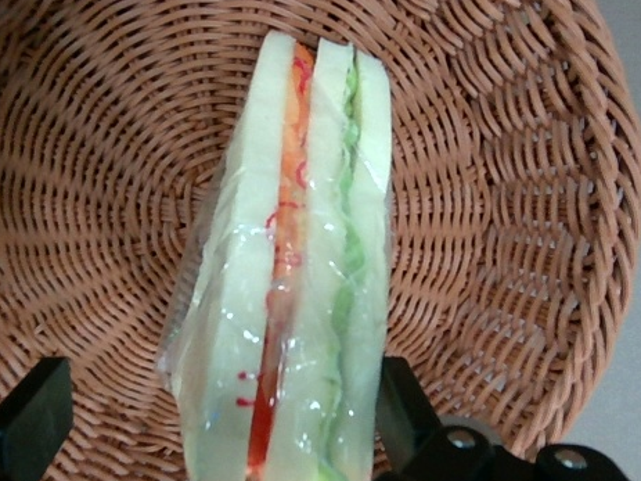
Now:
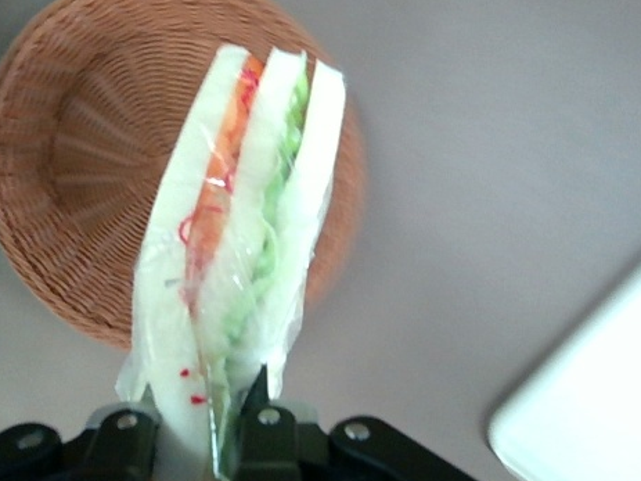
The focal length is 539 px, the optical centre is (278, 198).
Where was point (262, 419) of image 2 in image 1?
on the gripper
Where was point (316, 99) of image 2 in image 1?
moved
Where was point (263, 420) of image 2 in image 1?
on the gripper
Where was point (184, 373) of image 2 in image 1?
moved
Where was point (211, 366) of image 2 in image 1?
moved
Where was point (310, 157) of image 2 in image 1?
moved
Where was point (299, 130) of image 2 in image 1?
moved
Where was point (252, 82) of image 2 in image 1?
moved
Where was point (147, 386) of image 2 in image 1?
on the gripper
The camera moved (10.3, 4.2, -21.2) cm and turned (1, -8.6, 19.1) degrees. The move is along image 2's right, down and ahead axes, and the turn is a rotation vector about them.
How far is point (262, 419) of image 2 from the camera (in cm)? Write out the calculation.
In image 1: it moves with the camera, so can't triangulate
Depth by eye ≈ 11.6 cm
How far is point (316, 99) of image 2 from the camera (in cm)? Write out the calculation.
In image 1: it moved, so can't triangulate
Depth by eye ≈ 17.7 cm
